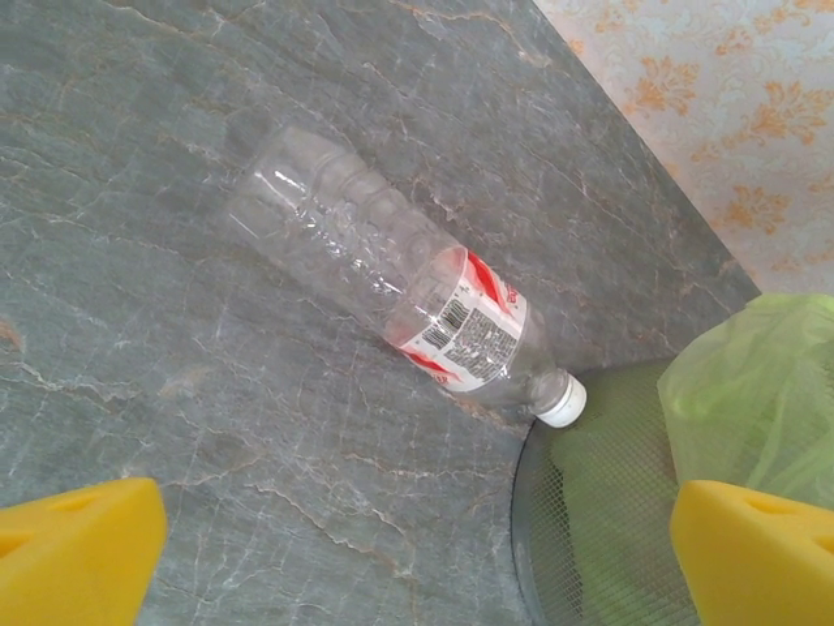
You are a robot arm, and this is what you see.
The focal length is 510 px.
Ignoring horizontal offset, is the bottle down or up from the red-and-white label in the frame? up
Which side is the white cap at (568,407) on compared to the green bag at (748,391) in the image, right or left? left
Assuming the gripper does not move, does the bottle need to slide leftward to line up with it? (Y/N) N
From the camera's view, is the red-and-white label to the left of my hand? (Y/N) N
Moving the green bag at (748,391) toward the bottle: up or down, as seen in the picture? up
